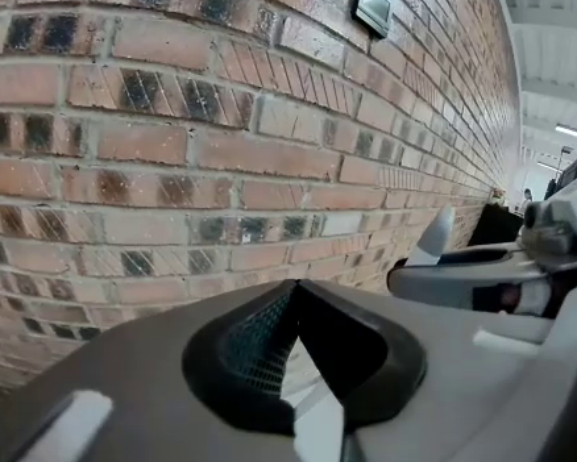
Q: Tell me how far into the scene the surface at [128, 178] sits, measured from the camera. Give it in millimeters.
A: 204 mm
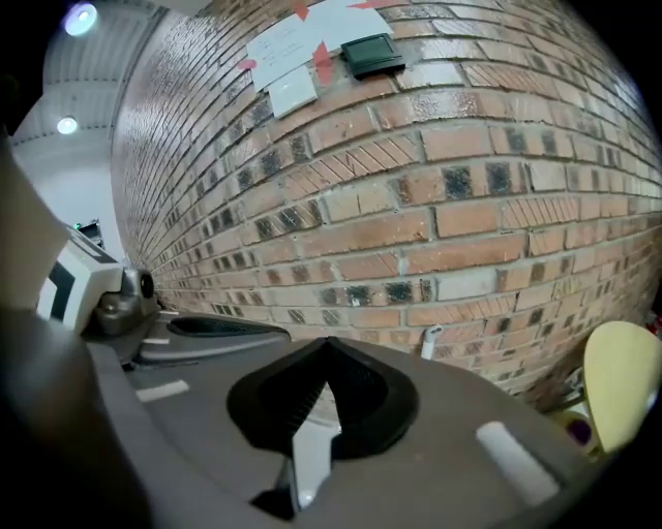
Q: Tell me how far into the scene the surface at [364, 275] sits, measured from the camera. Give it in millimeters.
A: 294 mm
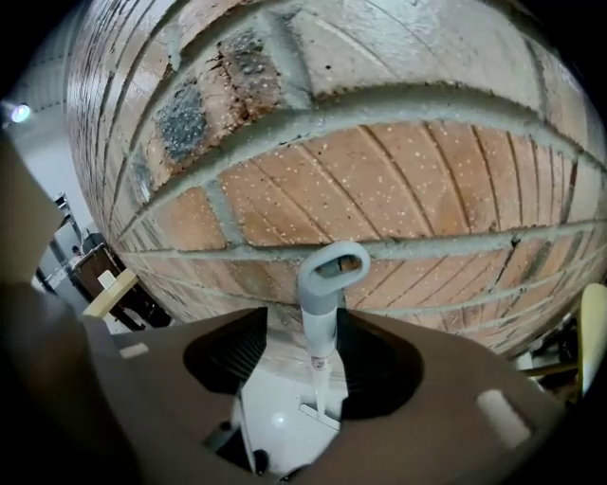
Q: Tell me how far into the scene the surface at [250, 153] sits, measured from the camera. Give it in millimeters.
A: 57 mm
